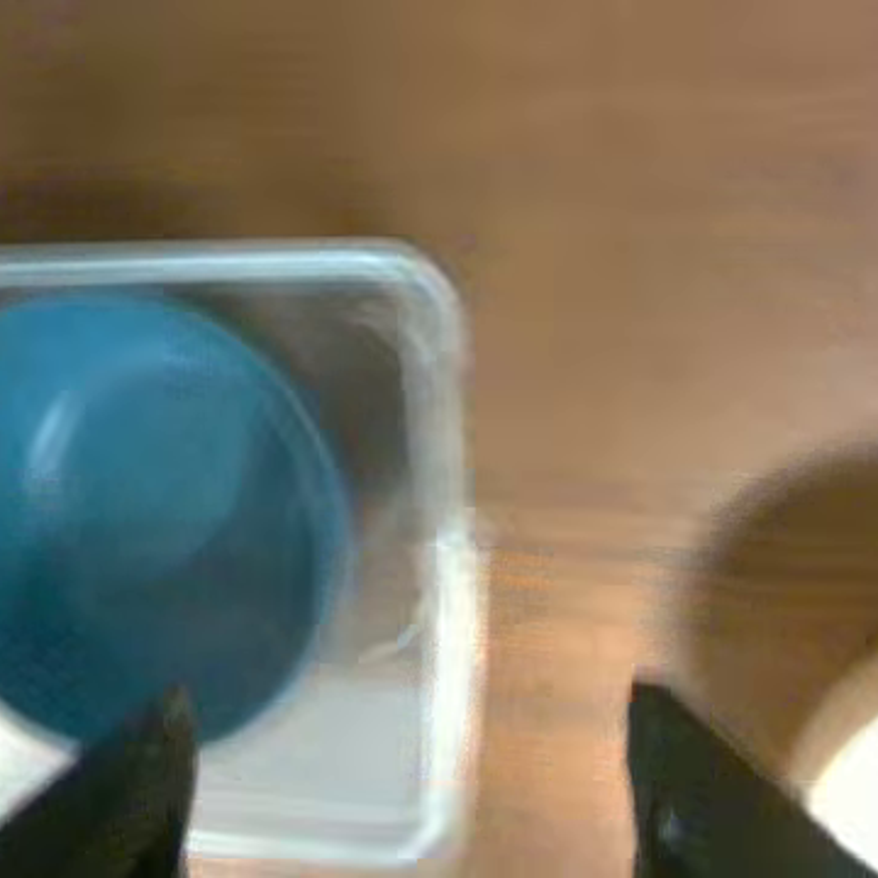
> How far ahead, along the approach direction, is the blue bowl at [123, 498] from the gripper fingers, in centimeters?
22.2 centimeters.
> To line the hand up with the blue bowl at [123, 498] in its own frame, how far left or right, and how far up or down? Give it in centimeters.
Left by 11.5 centimeters, down by 9.2 centimeters.
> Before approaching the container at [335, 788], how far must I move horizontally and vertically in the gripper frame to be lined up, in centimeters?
Left by 2.6 centimeters, down by 22.1 centimeters.
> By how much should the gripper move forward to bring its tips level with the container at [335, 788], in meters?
0.185 meters.
